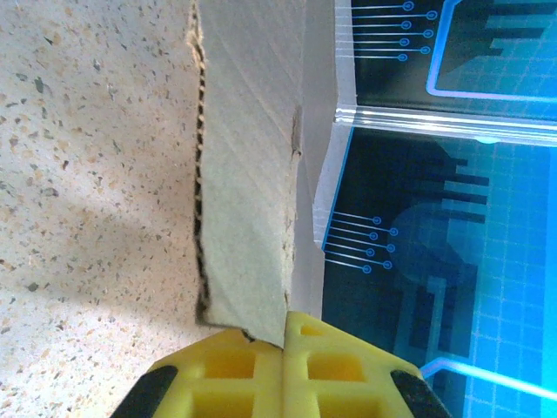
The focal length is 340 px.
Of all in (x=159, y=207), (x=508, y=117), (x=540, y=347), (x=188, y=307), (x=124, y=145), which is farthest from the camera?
(x=508, y=117)

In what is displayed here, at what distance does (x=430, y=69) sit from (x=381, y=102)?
138 mm

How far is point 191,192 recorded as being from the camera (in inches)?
8.48

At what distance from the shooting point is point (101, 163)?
0.147 metres

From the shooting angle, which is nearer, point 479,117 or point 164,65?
point 164,65

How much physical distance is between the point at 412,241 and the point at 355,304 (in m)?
0.177

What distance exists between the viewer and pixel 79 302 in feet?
0.488

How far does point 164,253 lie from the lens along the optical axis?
20.0 cm

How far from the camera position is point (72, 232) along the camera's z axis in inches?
5.49

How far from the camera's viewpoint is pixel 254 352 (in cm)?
7.0

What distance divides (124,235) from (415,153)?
0.737 metres

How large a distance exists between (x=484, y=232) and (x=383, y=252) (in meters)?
0.202

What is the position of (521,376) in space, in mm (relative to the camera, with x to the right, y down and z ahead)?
(416, 287, 574)

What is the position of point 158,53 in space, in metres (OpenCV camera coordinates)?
(-0.059, -0.077, 0.167)

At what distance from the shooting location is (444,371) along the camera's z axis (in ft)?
1.981

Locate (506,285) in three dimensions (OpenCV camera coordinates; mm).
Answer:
(429, 144, 632)

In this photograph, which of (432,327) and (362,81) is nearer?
(432,327)

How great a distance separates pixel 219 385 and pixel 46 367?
0.121 m

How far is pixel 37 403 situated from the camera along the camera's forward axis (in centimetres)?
13.8

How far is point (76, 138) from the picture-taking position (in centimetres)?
13.3

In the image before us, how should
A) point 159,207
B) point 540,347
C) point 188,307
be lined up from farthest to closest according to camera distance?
point 540,347 > point 188,307 > point 159,207

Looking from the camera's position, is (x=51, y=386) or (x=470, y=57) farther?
(x=470, y=57)

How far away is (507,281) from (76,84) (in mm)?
742
